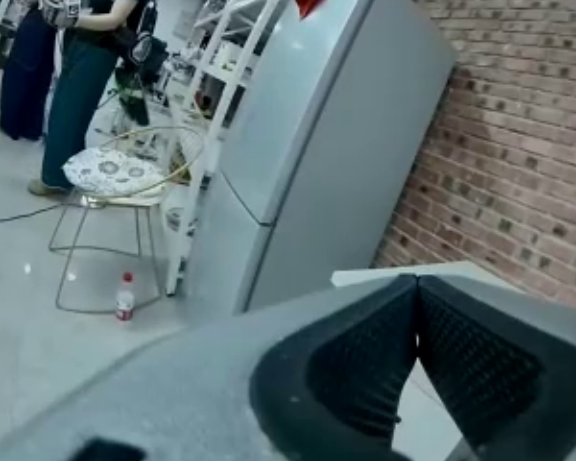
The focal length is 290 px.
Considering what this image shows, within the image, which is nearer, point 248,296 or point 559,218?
point 559,218

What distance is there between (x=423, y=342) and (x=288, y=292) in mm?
964

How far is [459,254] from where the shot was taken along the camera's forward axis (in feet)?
3.05

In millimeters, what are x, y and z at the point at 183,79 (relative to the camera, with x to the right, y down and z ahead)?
(-1290, -1582, 3167)

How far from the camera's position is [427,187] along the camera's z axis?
3.459 ft

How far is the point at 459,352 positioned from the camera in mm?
86

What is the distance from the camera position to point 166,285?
1.54 metres

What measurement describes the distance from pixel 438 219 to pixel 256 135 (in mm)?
726

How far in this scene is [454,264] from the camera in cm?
84.9

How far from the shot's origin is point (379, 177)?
3.244 ft

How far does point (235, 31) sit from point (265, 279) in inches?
70.20

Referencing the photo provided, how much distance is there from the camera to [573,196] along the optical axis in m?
0.58

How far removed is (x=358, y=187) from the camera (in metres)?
0.96

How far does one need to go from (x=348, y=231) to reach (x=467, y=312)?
98.3 centimetres

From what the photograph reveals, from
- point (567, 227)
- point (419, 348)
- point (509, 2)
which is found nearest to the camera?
point (419, 348)

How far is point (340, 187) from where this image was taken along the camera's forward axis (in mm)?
930

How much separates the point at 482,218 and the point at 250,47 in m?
1.12

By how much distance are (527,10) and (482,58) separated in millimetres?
287

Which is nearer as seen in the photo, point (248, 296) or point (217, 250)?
point (248, 296)

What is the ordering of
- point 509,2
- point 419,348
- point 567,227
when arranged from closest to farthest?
point 419,348
point 567,227
point 509,2

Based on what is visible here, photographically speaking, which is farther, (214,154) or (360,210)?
(214,154)

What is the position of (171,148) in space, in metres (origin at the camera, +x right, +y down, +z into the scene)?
(-0.869, -0.542, 2.185)

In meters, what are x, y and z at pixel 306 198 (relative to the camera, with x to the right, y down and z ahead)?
(0.052, -0.093, 0.895)
